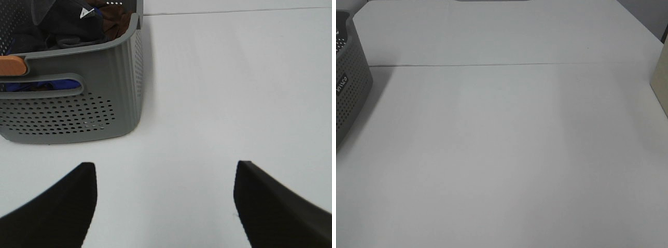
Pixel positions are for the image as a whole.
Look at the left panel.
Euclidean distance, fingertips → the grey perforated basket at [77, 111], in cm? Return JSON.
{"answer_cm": 26.9}
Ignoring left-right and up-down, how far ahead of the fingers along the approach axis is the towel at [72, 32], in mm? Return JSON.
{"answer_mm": 355}
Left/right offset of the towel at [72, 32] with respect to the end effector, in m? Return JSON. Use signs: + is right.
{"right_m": -0.150}
